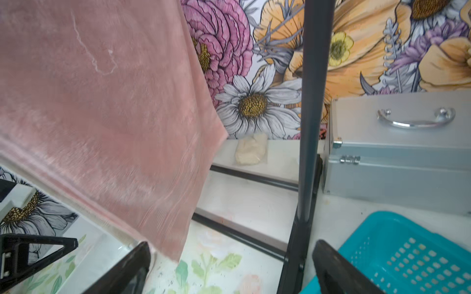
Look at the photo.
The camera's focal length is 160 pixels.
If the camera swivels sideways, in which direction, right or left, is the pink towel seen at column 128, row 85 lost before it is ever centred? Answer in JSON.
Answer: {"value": "right"}
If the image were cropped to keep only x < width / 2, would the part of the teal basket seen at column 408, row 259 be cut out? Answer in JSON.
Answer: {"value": "yes"}
